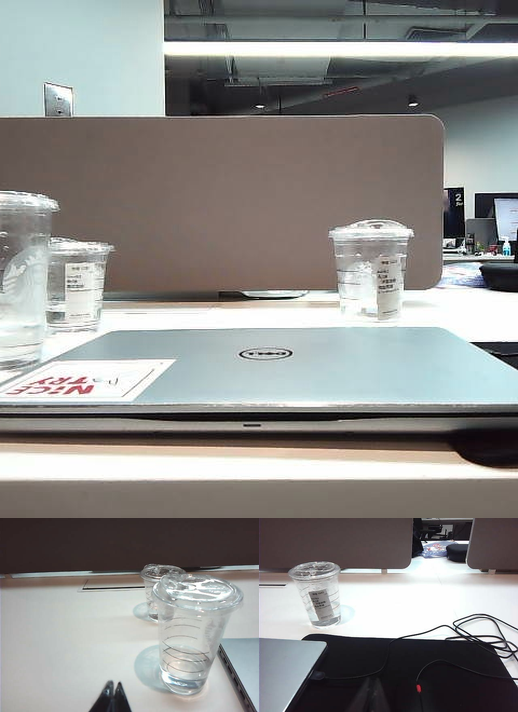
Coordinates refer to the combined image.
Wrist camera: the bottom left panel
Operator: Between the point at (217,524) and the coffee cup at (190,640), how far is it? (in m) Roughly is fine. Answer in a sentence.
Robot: The vector from the coffee cup at (190,640) to the point at (217,524) has a length of 0.55 metres.
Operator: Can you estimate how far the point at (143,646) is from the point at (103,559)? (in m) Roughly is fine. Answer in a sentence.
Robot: The estimated distance from the point at (143,646) to the point at (103,559) is 0.42 metres.
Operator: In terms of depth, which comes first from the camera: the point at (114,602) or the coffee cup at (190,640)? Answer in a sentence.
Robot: Between the point at (114,602) and the coffee cup at (190,640), the one more in the foreground is the coffee cup at (190,640).
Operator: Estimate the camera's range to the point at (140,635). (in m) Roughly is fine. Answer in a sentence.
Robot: The point at (140,635) sits 0.38 metres from the camera.
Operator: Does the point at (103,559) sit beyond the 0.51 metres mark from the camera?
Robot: yep
